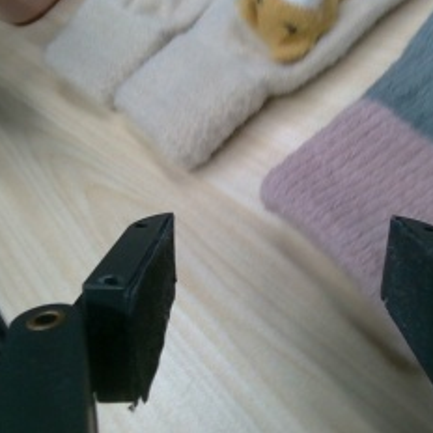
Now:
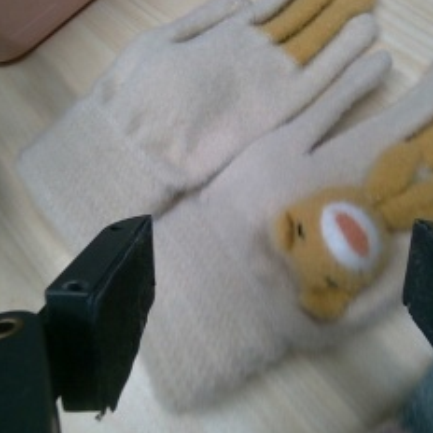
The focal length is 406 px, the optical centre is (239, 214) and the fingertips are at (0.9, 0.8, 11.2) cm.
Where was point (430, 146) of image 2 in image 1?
out of view
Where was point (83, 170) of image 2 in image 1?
[94, 40]
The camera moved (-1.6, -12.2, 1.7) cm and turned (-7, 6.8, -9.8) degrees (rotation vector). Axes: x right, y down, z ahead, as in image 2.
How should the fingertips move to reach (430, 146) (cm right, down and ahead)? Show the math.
Same point in image 1: out of view, so can't triangulate
Depth by eye ≈ 16.5 cm
Right of the camera = (x − centre x) × depth / focal length = (430 − 239) × 16.5 / 406 = 7.8 cm
Down from the camera = (y − centre y) × depth / focal length = (146 − 214) × 16.5 / 406 = -2.8 cm
Offset = (right, down, depth) − fingertips = (7.8, -2.8, 16.5) − (0.9, 0.8, 11.2) = (6.9, -3.6, 5.3) cm
Is that point where the fingertips would close? no
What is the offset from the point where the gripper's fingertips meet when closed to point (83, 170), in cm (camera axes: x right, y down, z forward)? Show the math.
Same point in image 1: (94, 40)
Lens distortion: small
With the camera's turn undone = (94, 40) rotated by (7, -6.8, 9.8) degrees = (66, -63)
Shift in y = -63 − 170 = -233 px
Pixels from centre = -63 − 214 = -277 px
Depth = (focal length × move down − pixels from centre × move ahead) / shift = (406 × (-12.2) − (-277) × 1.7) / (-233) = (-4953.2 − (-470.9)) / (-233) = -4482.3 / (-233) = 19.2 cm
Right of the camera = (x − centre x) × depth / focal length = (83 − 239) × 19.2 / 406 = -7.4 cm
Down from the camera = (y − centre y) × depth / focal length = (170 − 214) × 19.2 / 406 = -2.1 cm
Offset = (right, down, depth) − fingertips = (-7.4, -2.1, 19.2) − (0.9, 0.8, 11.2) = (-8.3, -2.9, 8.0) cm
Is that point where the fingertips would close? no
